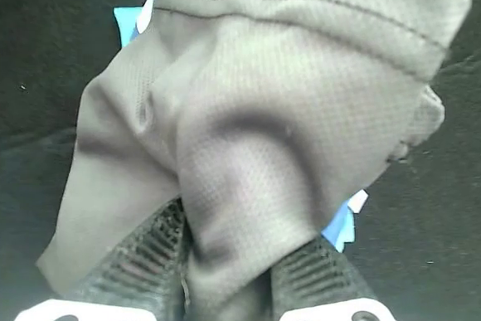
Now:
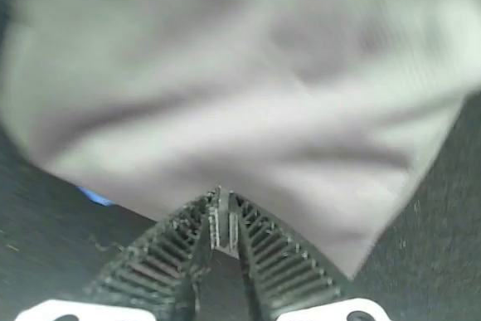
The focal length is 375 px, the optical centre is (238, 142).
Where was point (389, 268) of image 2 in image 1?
out of view
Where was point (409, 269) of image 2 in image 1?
out of view
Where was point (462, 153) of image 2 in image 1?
[377, 231]
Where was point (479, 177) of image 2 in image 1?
[393, 248]
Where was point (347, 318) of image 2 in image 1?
on the gripper
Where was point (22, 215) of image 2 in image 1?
hidden
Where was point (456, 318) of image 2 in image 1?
out of view
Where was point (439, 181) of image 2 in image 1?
[367, 253]
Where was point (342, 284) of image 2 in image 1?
on the gripper
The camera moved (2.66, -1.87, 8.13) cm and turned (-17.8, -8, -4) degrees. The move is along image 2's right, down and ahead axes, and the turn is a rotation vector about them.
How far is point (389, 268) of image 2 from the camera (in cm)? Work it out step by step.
Same point in image 1: out of view, so can't triangulate
Estimated depth ≈ 22.8 cm
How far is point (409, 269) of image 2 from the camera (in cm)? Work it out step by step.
Same point in image 1: out of view, so can't triangulate
Estimated depth ≈ 22.9 cm
